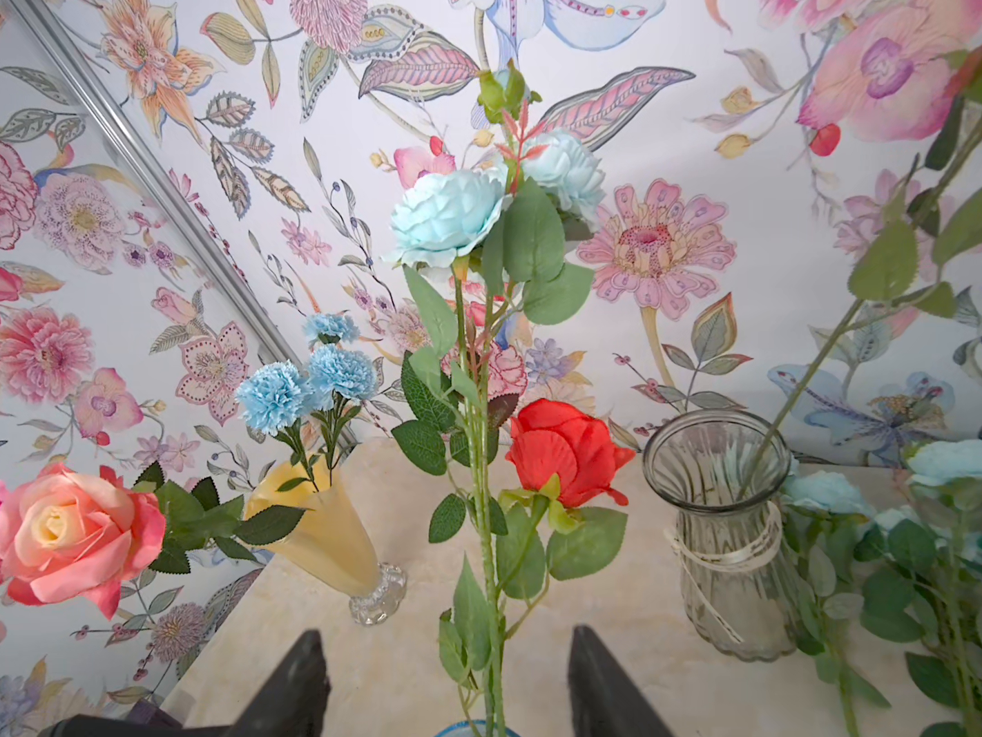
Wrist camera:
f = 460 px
Query: Hooking the vase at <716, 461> and towing it leftward across the picture would take it which way, away from the centre or toward the centre?
Result: toward the centre
Query: If a spotlight sweeping sideways lit the vase first and then the red rose at <559, 438>, which way was it moving, right or left?
Result: left
